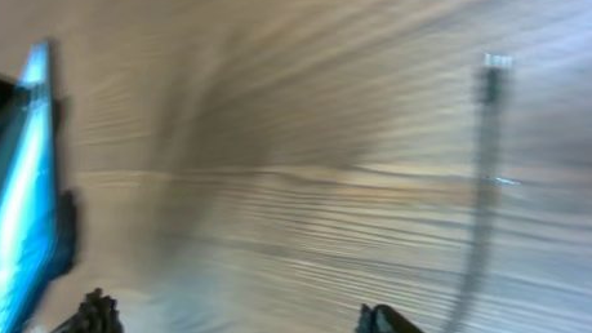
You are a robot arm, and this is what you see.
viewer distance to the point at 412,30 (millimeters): 279
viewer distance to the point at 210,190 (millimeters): 418
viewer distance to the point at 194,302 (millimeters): 464
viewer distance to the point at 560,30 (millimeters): 235
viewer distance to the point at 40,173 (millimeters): 186
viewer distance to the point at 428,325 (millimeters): 304
